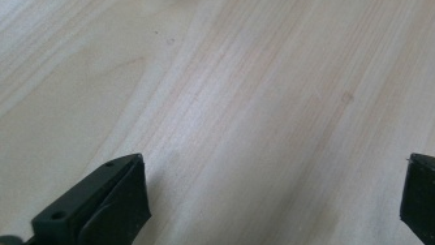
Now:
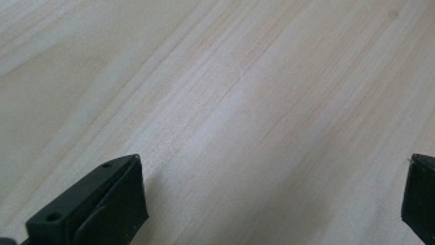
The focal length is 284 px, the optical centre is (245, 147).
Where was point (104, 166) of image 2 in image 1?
on the gripper
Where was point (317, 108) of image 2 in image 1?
[272, 234]
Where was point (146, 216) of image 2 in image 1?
on the gripper
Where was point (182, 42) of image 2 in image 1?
hidden
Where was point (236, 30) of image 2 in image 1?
[172, 153]
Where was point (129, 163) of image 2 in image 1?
on the gripper
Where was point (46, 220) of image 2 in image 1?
on the gripper
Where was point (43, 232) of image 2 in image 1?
on the gripper
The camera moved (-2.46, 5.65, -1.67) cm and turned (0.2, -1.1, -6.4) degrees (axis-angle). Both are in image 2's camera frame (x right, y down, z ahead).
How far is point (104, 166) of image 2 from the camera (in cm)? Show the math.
In image 1: it moves with the camera, so can't triangulate
Depth ≈ 8.2 cm
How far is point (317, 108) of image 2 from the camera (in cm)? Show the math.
In image 1: (272, 234)
Lens distortion: small
Corrected for the turn = (272, 234) rotated by (-0.2, 1.1, 6.4) degrees = (268, 238)
Parallax in y = 238 − 108 = 130 px
Pixels from centre = 238 − 147 = 91 px
Depth = (focal length × move down − pixels from centre × move ahead) ÷ parallax = (284 × 5.65 − 91 × (-1.67)) ÷ 130 = (1604.6 − (-151.97)) ÷ 130 = 1756.57 ÷ 130 = 13.5 cm
